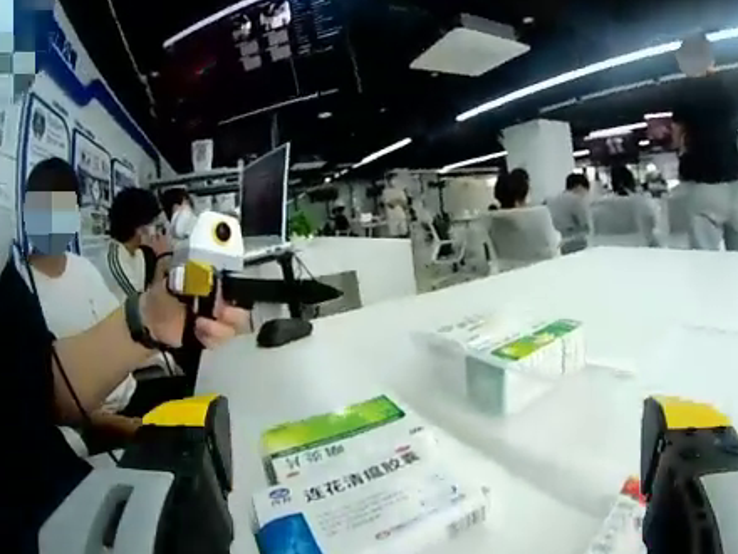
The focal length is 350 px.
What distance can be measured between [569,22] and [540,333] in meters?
3.64

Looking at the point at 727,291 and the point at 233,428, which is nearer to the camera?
the point at 233,428

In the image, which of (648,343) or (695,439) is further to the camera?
(648,343)

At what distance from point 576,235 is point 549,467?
113.48 inches

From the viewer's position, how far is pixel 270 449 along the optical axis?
24.5cm

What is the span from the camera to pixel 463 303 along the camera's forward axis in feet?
2.20

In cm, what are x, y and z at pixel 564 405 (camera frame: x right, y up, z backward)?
(17.1, -12.2, -27.3)

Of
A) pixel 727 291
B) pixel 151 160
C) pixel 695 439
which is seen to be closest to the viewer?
pixel 695 439

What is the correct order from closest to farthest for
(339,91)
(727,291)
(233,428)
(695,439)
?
(695,439) < (233,428) < (727,291) < (339,91)

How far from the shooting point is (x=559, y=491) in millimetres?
179

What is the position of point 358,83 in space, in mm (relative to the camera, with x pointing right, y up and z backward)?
(-44, 484, -804)

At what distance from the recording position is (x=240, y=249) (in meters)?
0.39

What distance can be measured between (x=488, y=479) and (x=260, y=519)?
0.15 m

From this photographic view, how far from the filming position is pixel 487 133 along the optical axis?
15.725 feet

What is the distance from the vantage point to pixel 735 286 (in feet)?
1.24

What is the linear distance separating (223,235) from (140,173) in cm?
403.0

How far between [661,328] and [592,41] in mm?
3902

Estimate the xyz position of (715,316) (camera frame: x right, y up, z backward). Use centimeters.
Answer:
(47.6, -7.2, -31.9)

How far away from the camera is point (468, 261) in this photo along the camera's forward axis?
12.117 ft

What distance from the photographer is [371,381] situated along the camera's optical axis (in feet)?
1.32

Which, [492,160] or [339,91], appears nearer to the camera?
[339,91]

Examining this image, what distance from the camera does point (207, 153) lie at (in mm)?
3941

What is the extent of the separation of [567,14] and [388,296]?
3035mm
